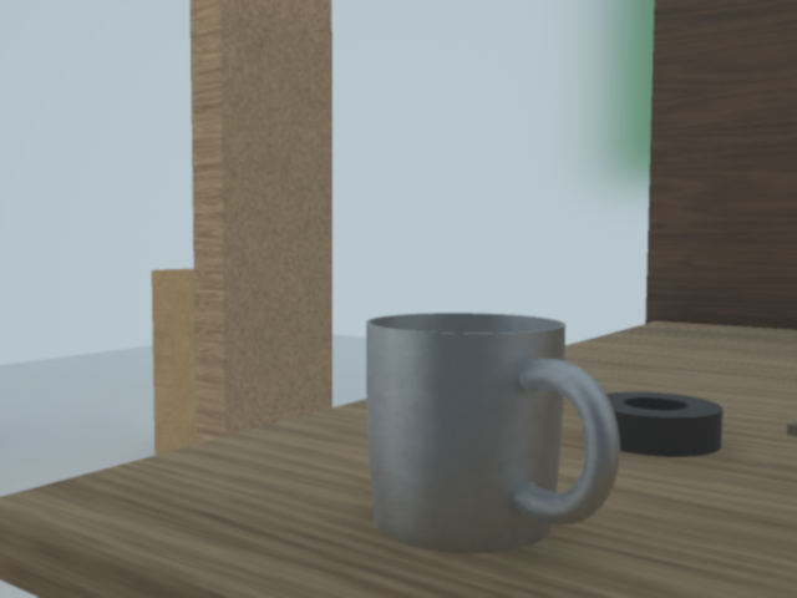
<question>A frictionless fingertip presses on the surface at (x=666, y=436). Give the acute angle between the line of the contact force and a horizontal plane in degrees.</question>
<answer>0°</answer>
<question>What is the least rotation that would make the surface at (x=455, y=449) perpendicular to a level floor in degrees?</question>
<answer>2°</answer>
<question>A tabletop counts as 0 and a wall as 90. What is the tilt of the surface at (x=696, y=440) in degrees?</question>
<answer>90°</answer>
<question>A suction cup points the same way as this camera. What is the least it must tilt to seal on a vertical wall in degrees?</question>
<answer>4°</answer>
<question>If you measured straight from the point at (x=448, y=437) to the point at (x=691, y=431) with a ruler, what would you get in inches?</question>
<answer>7 inches</answer>
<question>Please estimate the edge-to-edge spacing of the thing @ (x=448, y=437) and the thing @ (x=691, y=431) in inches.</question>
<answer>4 inches</answer>
